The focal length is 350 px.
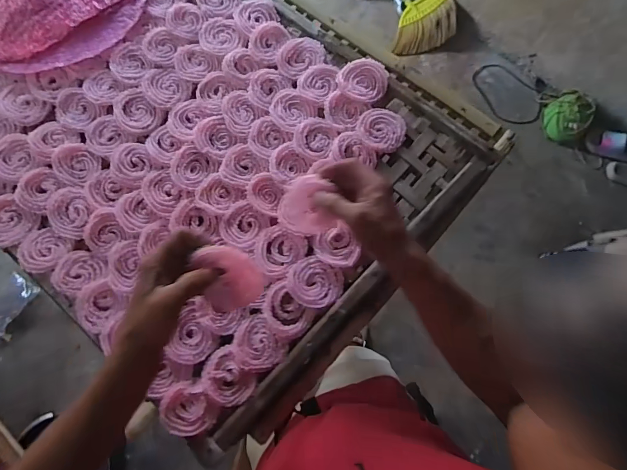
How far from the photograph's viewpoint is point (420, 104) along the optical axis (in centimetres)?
58.1

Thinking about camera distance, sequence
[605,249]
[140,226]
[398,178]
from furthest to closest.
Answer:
1. [605,249]
2. [398,178]
3. [140,226]

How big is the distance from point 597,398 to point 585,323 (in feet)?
1.070

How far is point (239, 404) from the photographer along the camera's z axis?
47.2 centimetres

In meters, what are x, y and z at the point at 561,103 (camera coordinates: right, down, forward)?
(0.999, -0.533, 1.549)

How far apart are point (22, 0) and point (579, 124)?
1833 mm

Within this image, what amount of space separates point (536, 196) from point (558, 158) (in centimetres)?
21.1

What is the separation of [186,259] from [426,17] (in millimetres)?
1713

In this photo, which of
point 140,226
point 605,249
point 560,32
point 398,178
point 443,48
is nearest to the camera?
point 140,226

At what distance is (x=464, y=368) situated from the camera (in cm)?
42.6

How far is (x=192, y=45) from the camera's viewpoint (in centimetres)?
58.4

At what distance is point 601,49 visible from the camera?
4.658 feet

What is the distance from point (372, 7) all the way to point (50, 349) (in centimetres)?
220.0

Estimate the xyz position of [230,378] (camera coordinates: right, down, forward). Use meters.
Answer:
(-0.117, 0.201, 0.483)

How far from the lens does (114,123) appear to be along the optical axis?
0.543 metres

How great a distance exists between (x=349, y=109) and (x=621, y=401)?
161.6 cm

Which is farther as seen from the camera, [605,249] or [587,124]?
[587,124]

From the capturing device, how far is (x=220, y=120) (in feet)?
1.834

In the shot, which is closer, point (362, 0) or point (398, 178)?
point (398, 178)

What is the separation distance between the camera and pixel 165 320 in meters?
0.313

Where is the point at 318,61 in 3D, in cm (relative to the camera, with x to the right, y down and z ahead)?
(0.5, -29.2, 59.8)

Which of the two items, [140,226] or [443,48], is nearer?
[140,226]

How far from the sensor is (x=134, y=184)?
0.534 m
